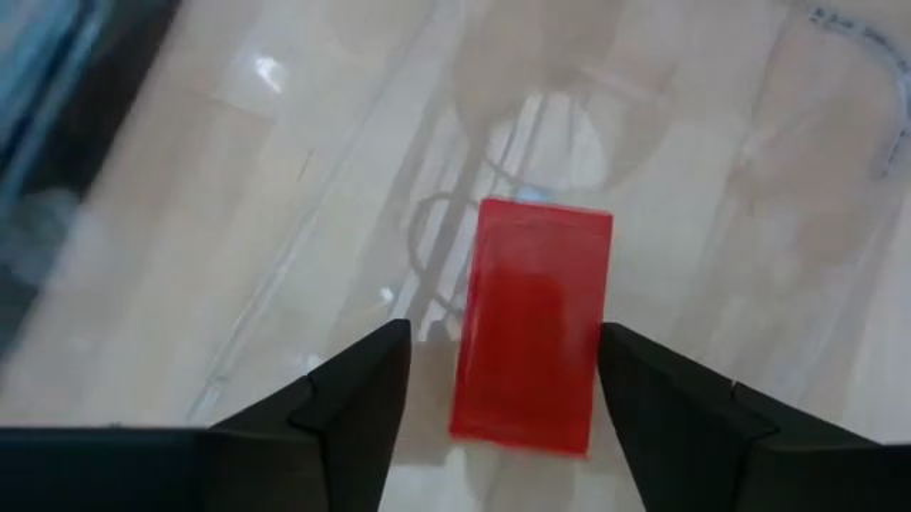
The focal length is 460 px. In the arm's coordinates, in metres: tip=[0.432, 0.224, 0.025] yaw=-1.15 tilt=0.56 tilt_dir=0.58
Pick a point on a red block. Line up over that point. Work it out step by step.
Red block: pixel (531, 326)
Going straight down, the gripper lands at: (502, 341)
Gap right in the picture ≈ 0.007 m
Gap up in the picture ≈ 0.003 m
Picture right, in the arm's axes = (cos(yaw), sin(yaw)) = (cos(-1.15), sin(-1.15)) = (0.408, -0.913)
Picture up, in the arm's axes = (-sin(yaw), cos(yaw)) = (0.913, 0.408)
Move = gap right × picture right + gap up × picture up = 0.007 × (0.408, -0.913) + 0.003 × (0.913, 0.408) = (0.006, -0.005) m
New position = tip + move = (0.432, 0.224) + (0.006, -0.005) = (0.438, 0.219) m
Length of the move = √(0.006² + (-0.005)²) = 0.008 m
Lined up before the move (within 0.02 m)? 0.008 < 0.02, so yes
